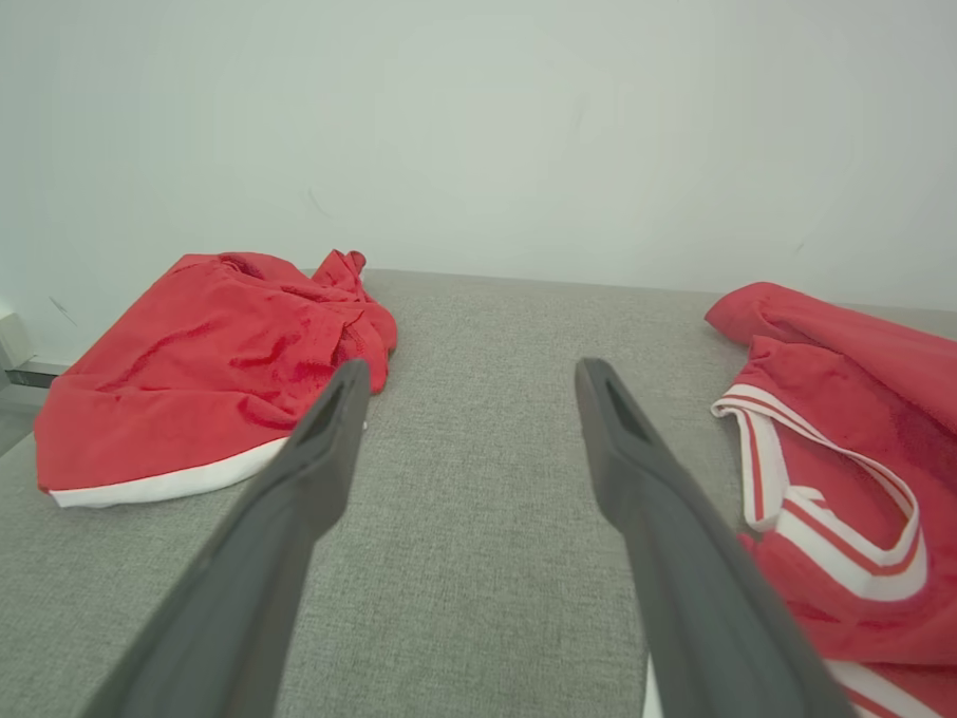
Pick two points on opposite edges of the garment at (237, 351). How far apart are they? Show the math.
True span ≈ 25.0 cm
Opposite edges: (38, 484), (360, 271)
Span in the image = √((360 - 38)² + (484 - 271)²) = 386 px
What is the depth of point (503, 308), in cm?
40.8
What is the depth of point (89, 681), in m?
0.184
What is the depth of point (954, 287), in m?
0.567
